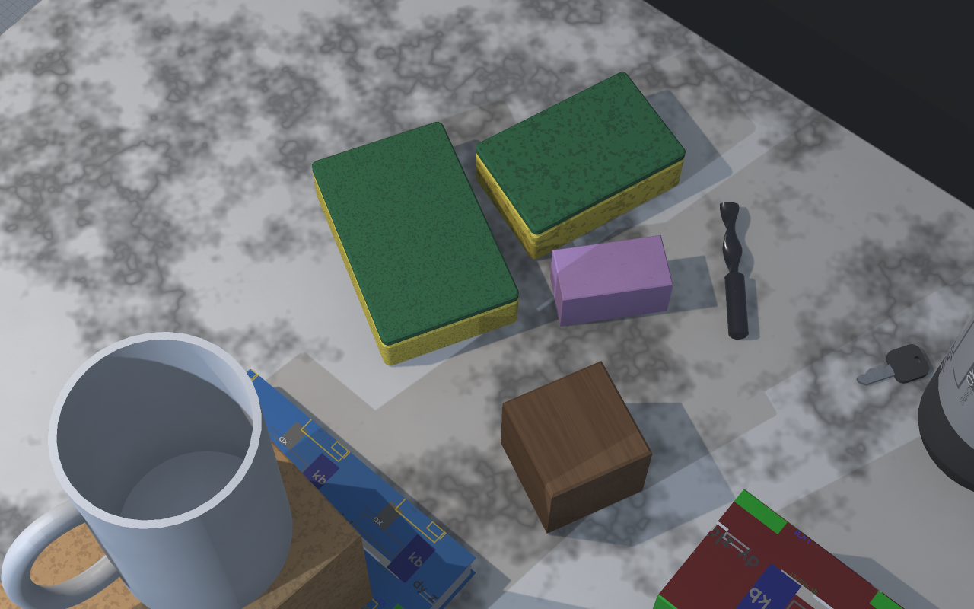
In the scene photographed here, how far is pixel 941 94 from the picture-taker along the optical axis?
4.185 feet

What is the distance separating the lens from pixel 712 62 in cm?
90.7

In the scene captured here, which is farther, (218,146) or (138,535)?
(218,146)

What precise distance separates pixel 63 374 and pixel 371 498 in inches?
7.02

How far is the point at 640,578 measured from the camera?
770 millimetres

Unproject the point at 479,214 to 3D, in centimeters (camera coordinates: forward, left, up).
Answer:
(82.5, 0.4, 4.6)

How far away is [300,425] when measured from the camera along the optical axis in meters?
0.779

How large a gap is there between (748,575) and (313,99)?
368 mm

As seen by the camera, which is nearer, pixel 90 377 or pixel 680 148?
pixel 90 377

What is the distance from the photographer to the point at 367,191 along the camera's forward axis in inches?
32.70

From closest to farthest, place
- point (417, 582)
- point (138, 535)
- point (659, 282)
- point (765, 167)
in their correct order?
point (138, 535), point (417, 582), point (659, 282), point (765, 167)

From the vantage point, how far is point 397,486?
79.0 centimetres

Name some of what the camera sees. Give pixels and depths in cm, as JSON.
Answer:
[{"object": "sponge", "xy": [415, 243], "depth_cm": 81.7}, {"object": "key", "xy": [899, 367], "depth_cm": 81.9}]

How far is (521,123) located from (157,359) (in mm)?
315

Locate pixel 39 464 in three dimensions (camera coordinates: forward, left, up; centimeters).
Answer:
(79.3, 22.1, -7.9)

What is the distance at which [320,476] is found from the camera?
76.7 centimetres

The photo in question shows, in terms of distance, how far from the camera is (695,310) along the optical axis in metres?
0.836

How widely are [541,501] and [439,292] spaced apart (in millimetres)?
119
